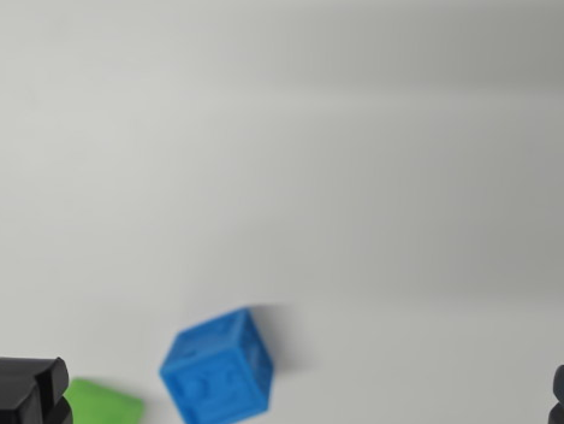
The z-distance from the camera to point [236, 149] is 0.40 m.
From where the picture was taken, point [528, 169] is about 0.40 m away.
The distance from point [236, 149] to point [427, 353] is 0.20 m.
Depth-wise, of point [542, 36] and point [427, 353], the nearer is point [542, 36].
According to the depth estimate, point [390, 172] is 0.40 m from the camera.
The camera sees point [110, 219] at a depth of 0.42 m.
